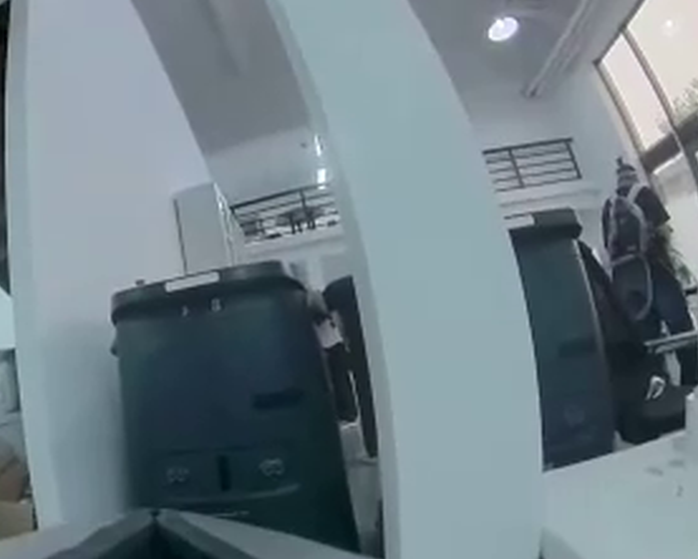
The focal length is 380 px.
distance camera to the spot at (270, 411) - 33 inches
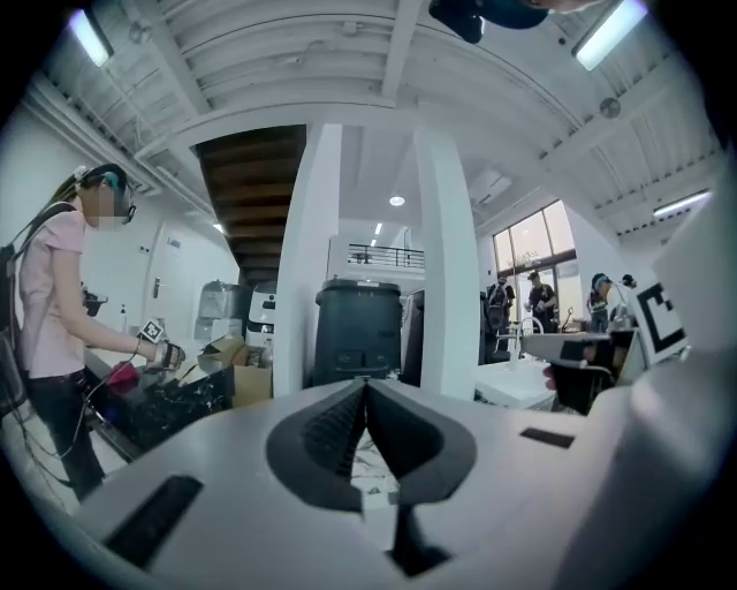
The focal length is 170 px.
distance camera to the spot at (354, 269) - 235 inches
